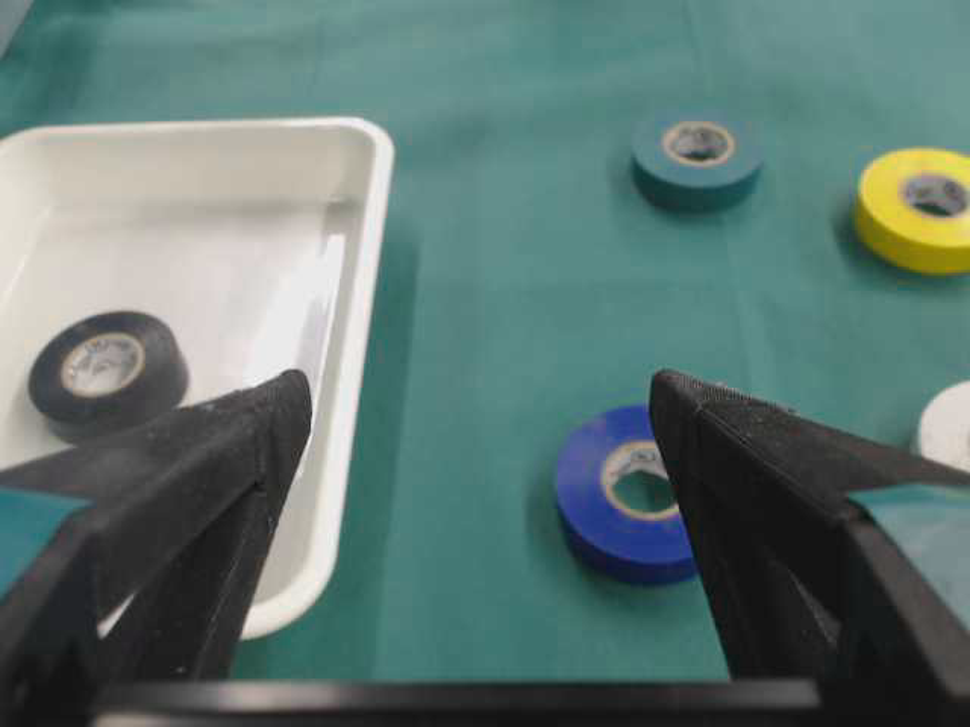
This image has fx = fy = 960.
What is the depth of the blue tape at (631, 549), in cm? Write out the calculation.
Physical span ≈ 7.0 cm
Edges: (590, 422), (641, 582)
Span in the image = √((641 − 590)² + (582 − 422)²) = 168 px
Distance = focal length × physical span / span in the image = 960 × 7.0 / 168 = 40.0 cm
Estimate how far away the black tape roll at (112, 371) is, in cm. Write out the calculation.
Physical span ≈ 6.6 cm
Edges: (39, 408), (174, 340)
Span in the image = √((174 − 39)² + (408 − 340)²) = 151 px
Distance = focal length × physical span / span in the image = 960 × 6.6 / 151 = 42.0 cm
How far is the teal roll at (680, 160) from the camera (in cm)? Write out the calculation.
Physical span ≈ 6.7 cm
Edges: (634, 160), (761, 160)
Span in the image = 761 − 634 = 127 px
Distance = focal length × physical span / span in the image = 960 × 6.7 / 127 = 50.6 cm
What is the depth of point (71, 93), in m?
0.626
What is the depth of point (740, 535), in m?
0.136
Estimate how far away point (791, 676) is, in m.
0.121
